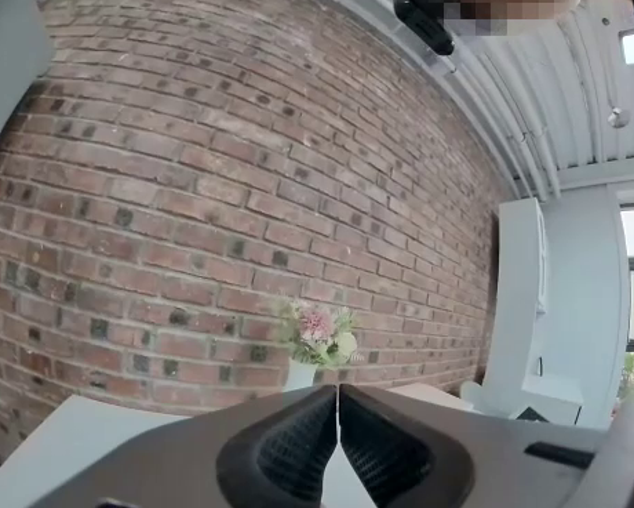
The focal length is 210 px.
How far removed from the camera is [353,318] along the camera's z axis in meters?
0.606

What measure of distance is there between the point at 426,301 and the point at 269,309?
64.2 cm

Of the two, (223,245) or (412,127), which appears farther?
(412,127)

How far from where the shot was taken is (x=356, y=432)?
0.071 metres

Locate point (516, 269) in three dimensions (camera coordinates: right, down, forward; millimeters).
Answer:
(1232, 58, 971)

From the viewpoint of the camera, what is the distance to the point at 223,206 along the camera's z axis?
0.477 m

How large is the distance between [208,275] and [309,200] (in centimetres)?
32.3

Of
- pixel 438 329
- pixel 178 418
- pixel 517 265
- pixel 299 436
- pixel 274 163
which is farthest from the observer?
pixel 517 265

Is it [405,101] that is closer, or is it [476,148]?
[405,101]

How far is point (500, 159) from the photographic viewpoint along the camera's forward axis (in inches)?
62.02

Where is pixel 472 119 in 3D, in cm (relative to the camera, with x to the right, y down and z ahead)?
(120.6, -113.8, 130.7)

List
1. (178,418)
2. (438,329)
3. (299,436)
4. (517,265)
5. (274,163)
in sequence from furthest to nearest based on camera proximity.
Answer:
(517,265) → (438,329) → (274,163) → (178,418) → (299,436)

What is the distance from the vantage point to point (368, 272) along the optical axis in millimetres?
650

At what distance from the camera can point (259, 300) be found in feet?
1.605

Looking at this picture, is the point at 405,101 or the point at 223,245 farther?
the point at 405,101

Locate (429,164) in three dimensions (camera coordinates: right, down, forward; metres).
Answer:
(0.519, -0.436, 0.886)

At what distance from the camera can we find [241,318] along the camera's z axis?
46.4cm

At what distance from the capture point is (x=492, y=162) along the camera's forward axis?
4.634 feet

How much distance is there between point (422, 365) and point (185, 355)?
864 millimetres

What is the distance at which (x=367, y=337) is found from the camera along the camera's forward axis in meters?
0.623

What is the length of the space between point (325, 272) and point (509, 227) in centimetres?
137.6

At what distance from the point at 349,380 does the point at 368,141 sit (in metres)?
0.828

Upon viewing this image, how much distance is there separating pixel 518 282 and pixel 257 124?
152.6 centimetres
